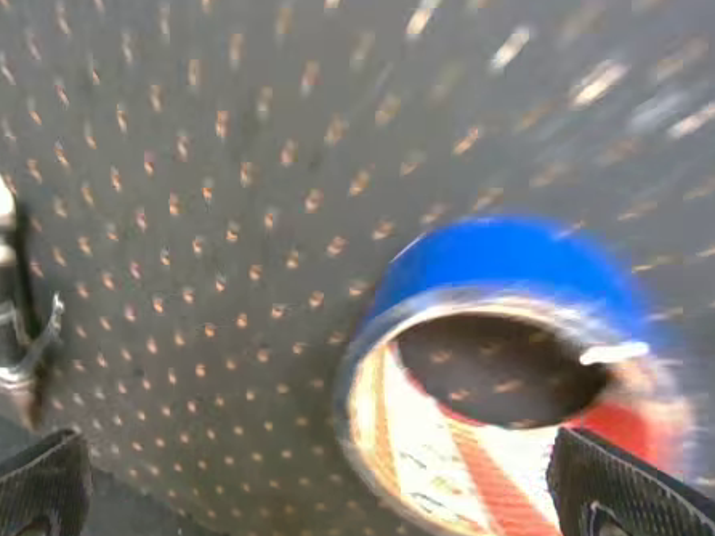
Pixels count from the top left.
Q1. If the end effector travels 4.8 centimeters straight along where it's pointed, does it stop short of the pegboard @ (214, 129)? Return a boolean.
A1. true

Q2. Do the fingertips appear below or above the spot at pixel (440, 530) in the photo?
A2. above

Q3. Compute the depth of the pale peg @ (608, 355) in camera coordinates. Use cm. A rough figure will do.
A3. 13

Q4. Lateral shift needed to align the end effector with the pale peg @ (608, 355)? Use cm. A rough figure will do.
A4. 7 right

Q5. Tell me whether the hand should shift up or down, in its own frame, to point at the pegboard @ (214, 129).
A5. up

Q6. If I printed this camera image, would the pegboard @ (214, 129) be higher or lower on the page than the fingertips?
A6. higher

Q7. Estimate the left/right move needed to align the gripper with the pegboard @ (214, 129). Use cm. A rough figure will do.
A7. 4 left

